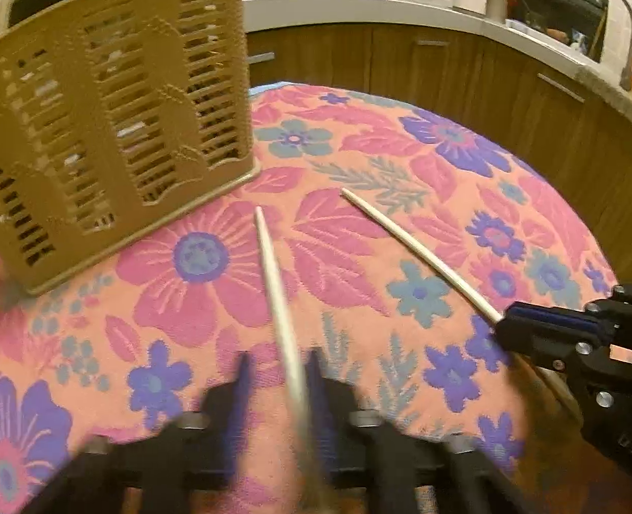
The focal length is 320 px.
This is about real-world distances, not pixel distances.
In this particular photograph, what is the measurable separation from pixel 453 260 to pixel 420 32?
25.16 inches

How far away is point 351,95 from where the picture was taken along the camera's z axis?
0.31 meters

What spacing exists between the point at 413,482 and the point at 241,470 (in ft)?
0.24

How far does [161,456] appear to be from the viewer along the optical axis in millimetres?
57

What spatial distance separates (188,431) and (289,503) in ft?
0.18

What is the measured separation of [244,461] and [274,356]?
4.7 cm

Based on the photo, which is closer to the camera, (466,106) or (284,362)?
(284,362)

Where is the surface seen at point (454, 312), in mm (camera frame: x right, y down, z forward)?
(71, 27, 147)

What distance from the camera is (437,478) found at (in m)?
0.06

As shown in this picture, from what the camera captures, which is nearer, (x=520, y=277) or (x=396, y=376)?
(x=396, y=376)

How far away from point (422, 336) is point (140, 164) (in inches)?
6.61

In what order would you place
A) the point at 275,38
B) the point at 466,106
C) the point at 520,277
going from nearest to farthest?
the point at 520,277 < the point at 275,38 < the point at 466,106

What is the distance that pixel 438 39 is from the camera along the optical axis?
1.900 ft

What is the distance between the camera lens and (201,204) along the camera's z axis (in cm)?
18.8

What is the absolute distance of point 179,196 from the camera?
17.6 centimetres

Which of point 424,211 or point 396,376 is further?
point 424,211

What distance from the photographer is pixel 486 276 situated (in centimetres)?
16.3

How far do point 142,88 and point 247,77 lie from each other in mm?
63

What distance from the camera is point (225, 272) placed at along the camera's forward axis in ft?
0.51

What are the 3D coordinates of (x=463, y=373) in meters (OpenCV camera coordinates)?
(0.069, 0.051, 0.127)

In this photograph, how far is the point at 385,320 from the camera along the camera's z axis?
0.14 metres

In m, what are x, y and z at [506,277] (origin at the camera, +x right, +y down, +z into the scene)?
(0.115, 0.010, 0.163)

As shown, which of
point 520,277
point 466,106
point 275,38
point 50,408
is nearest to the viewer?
point 50,408
